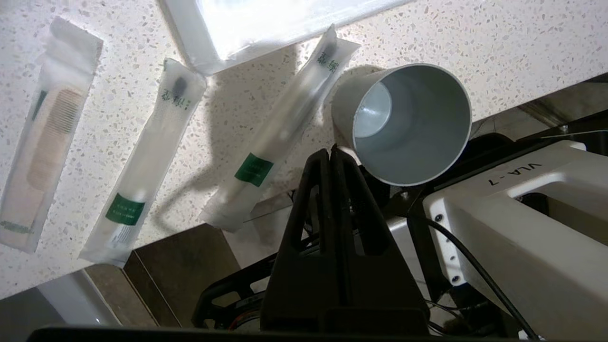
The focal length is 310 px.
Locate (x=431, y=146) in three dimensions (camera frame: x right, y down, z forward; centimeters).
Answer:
(9.2, -1.9, 22.2)

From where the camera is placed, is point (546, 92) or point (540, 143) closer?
point (546, 92)

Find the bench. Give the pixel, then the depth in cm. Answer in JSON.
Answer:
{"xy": [498, 43], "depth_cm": 29.2}

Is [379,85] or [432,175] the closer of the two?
[432,175]

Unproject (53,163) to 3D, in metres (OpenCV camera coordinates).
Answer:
(-0.228, -0.008, 0.280)

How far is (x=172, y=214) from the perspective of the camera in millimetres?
309

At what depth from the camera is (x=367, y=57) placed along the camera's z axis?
0.924 ft

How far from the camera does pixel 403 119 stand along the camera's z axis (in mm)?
274

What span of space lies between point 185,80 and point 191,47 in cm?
3.1

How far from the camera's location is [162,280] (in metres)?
0.732

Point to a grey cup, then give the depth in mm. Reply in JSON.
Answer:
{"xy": [404, 123], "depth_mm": 269}

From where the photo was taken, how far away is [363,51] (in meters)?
0.280

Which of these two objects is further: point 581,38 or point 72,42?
point 581,38

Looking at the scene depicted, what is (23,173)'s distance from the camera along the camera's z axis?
279 millimetres

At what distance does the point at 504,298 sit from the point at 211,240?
748mm

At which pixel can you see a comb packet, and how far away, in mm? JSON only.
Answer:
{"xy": [44, 132], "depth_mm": 271}

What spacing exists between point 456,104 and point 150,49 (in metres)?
0.247

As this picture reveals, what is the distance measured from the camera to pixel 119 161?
28.8 cm

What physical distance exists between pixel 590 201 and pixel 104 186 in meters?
0.469

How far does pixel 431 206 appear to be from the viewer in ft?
1.205
